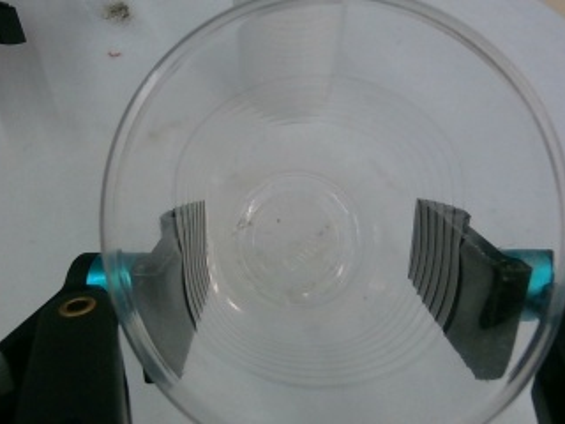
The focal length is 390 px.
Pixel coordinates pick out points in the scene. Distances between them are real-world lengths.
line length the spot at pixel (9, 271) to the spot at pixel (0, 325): 1.3 inches.
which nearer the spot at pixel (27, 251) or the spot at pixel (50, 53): The spot at pixel (27, 251).
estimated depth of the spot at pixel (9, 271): 8.6 inches.
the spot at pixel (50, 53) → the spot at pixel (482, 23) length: 14.4 inches.
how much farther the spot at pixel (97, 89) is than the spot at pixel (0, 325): 3.2 inches.
